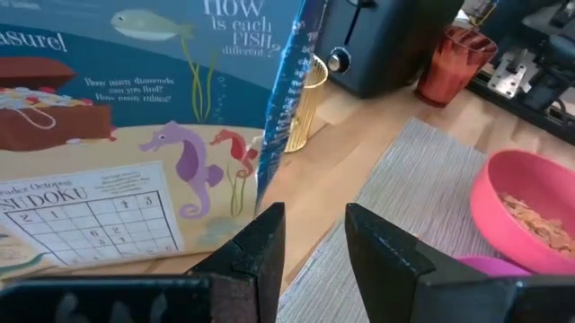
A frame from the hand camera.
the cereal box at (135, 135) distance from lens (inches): 5.9
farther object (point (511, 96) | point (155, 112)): point (511, 96)
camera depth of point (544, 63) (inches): 19.7
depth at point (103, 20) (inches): 4.1
